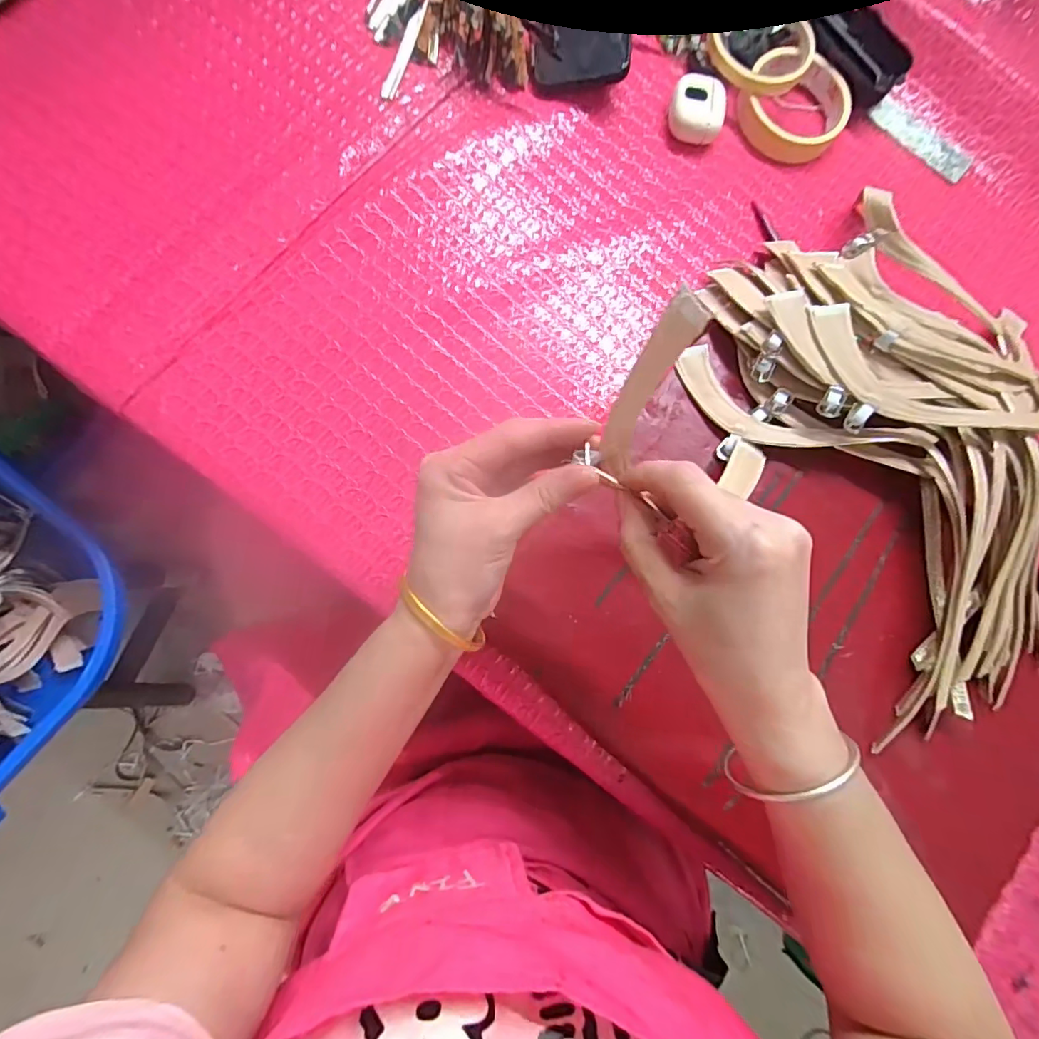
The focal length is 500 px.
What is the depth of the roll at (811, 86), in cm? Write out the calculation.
Endpoints: (792, 48), (792, 165)
Physical size ≈ 9.9 cm
Size in the image = 165 - 48 = 117 px
Depth = focal length · physical size / size in the image = 500 · 9.9 / 117 = 42.3 cm
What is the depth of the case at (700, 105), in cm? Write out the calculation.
Endpoints: (696, 73), (696, 147)
Physical size ≈ 6.1 cm
Size in the image = 147 - 73 = 74 px
Depth = focal length · physical size / size in the image = 500 · 6.1 / 74 = 41.2 cm
